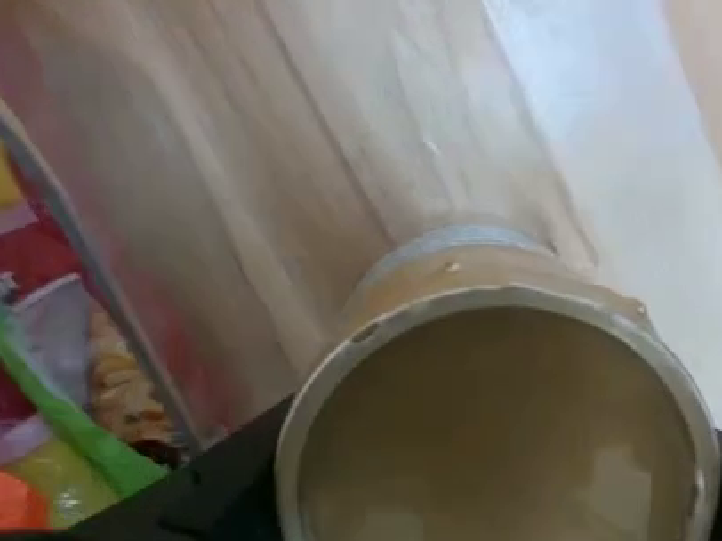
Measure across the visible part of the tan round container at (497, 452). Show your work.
Actual size ≈ 5.6 cm
Opposite edges: (280, 433), (715, 433)
Size in pixels = 715 - 280 = 435 px
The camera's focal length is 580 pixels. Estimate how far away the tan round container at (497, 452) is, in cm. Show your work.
Depth = focal length × actual size / size in pixels = 580 × 5.6 / 435 = 7.5 cm
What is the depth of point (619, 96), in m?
0.164
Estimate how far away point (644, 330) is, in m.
0.071
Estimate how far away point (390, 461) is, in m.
0.079
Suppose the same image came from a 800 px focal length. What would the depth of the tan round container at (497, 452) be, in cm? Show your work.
Depth = focal length × actual size / size in pixels = 800 × 5.6 / 435 = 10.3 cm
